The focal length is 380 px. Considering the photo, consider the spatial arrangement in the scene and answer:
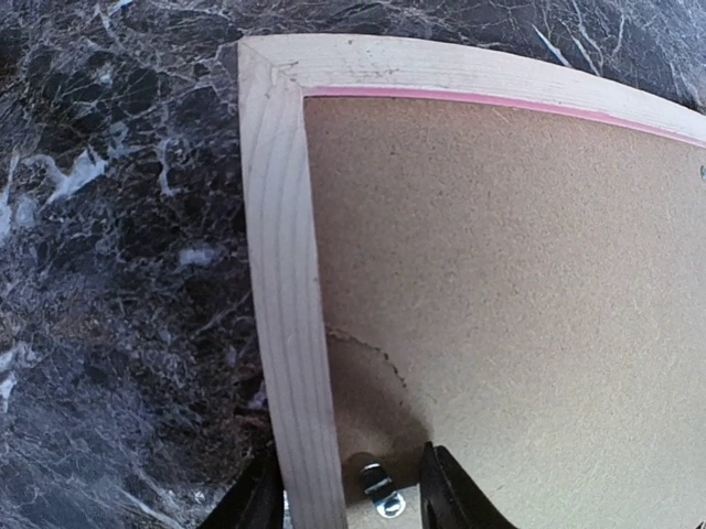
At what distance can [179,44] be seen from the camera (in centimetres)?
8.6

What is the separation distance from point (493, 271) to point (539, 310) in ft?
0.066

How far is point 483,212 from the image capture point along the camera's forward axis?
94 millimetres

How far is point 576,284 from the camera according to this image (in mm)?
100

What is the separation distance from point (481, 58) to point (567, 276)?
0.068m

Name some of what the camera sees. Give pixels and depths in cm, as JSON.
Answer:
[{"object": "small metal clip", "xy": [381, 487], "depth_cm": 9.2}]

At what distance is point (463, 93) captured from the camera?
0.295 ft

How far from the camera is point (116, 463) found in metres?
0.087

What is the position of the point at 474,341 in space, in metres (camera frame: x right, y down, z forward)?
(0.035, 0.020, 0.095)

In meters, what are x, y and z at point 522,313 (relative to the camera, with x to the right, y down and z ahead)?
(0.050, 0.013, 0.097)

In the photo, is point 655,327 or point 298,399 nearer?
point 298,399

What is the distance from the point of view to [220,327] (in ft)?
0.305

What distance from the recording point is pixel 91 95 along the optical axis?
8.2cm

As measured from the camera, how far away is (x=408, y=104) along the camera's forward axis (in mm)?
90

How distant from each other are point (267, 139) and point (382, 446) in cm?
8.3

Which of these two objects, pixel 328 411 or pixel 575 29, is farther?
pixel 575 29

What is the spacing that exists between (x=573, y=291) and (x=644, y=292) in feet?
0.130

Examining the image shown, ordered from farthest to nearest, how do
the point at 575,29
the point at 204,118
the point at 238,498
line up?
1. the point at 575,29
2. the point at 204,118
3. the point at 238,498
